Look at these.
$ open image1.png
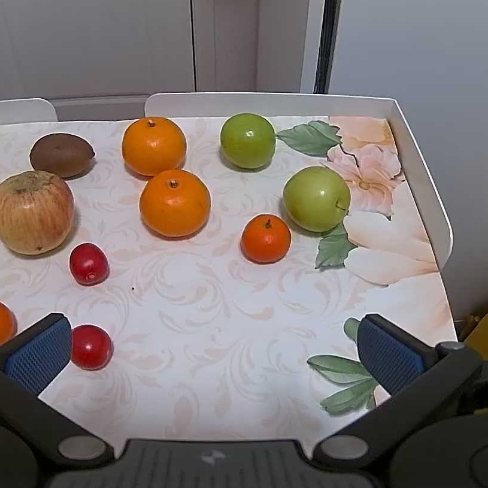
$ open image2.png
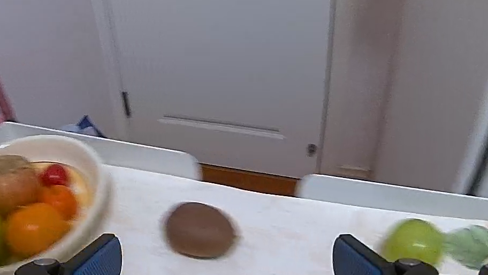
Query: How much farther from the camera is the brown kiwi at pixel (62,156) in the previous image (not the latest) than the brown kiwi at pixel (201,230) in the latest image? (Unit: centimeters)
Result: 8.8 centimetres
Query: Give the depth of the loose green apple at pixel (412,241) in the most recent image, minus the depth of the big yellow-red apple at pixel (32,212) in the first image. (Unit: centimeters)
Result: -5.0 centimetres
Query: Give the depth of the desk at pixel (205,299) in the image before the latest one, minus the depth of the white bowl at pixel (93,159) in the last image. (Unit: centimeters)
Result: -5.4 centimetres
